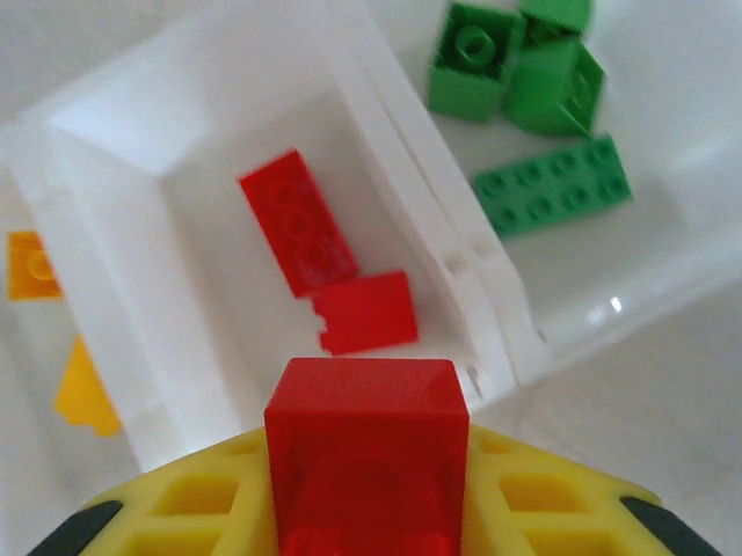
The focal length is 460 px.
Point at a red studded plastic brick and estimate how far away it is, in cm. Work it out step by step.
Location: (313, 254)
Edges: (268, 164), (327, 284)
Apparent size = sqrt((327 - 268)^2 + (284 - 164)^2) = 134 px
Physical size ≈ 6.2 cm
Depth = focal length * physical size / apparent size = 460 * 6.2 / 134 = 21.3 cm
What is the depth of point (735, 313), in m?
0.208
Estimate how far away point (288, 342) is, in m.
0.228
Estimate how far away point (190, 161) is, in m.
0.237
